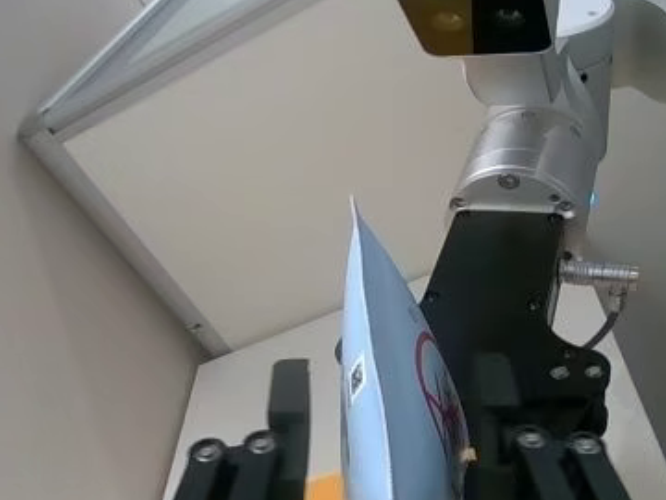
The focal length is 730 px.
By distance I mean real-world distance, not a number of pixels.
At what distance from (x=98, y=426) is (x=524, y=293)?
23.36 inches

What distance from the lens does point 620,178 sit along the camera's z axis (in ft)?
2.556

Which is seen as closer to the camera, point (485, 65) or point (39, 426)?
point (485, 65)

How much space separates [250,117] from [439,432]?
623 millimetres

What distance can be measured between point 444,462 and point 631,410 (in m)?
0.484

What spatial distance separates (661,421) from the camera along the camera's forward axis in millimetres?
995

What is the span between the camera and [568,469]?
0.477 ft

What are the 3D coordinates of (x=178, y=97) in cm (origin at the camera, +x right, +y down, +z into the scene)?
(-15.1, -14.9, 73.6)

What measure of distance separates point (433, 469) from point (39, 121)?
689mm

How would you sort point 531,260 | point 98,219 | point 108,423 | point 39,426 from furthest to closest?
point 98,219 > point 108,423 > point 39,426 > point 531,260

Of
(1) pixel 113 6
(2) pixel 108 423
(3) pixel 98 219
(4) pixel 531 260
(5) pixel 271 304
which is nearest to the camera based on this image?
(4) pixel 531 260

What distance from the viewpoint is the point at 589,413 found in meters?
0.210

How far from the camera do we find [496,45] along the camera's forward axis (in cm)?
22.7

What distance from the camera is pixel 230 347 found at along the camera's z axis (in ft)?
3.139

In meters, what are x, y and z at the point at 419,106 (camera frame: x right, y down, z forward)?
(0.088, -0.144, 0.747)

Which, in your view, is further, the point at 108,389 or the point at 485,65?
the point at 108,389

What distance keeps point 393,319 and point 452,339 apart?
0.071 meters

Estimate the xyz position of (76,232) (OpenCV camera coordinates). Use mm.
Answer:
(-279, -18, 808)

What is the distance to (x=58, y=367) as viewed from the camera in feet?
2.317

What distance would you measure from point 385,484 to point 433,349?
0.041 metres

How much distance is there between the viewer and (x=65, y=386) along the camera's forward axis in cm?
70.8

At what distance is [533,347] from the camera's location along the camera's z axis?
227 millimetres

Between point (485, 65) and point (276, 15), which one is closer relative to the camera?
point (485, 65)
